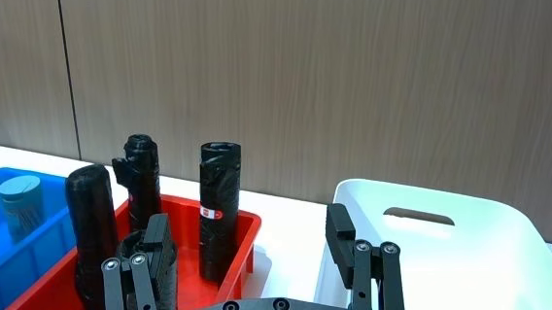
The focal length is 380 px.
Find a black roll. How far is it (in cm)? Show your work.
Position in the image: (220, 165)
Endpoints: (219, 282), (220, 143)
Size in pixels = √((220 - 219)² + (282 - 143)²) = 139 px
True size ≈ 16.2 cm
Distance = focal length · true size / size in pixels = 380 · 16.2 / 139 = 44.3 cm
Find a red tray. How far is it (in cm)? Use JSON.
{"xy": [48, 308], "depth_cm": 36.1}
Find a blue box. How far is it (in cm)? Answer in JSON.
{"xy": [6, 269], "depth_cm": 38.5}
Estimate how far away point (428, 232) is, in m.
0.448
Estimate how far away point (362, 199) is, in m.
0.457
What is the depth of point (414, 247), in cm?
45.7
